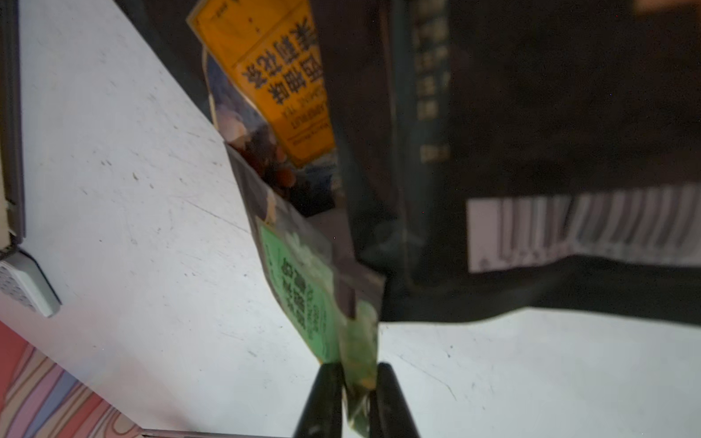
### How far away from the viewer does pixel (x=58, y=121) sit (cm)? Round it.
Roughly 15 centimetres

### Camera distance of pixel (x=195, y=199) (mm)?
Roughly 143 millimetres

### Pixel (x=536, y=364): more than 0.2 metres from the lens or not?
No

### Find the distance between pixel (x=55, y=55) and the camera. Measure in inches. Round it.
Roughly 5 inches

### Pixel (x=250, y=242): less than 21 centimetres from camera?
Yes

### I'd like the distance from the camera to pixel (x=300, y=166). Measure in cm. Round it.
Roughly 10 centimetres

